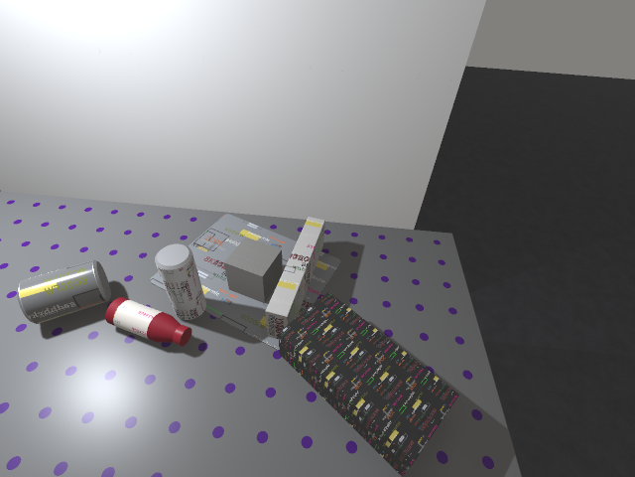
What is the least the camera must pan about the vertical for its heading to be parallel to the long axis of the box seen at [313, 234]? 12°.
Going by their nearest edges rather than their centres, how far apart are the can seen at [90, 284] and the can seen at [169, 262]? 0.107m.
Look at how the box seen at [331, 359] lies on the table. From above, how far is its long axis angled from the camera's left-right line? 44°.
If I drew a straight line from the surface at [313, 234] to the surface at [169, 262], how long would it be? 0.259m.
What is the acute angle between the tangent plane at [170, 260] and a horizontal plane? 1°.
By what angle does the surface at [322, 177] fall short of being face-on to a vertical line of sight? 90°.
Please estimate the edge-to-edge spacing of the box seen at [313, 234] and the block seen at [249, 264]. 0.019m.
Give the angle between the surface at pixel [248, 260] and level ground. 0°.
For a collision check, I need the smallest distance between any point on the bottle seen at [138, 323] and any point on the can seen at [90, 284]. 0.028m.
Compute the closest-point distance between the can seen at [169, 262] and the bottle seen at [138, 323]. 0.010m.
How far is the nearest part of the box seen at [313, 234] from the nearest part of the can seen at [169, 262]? 0.119m.
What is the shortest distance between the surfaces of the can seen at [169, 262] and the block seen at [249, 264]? 0.046m.
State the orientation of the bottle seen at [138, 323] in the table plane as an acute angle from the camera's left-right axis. 20°.
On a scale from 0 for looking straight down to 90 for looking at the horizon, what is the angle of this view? 47°.
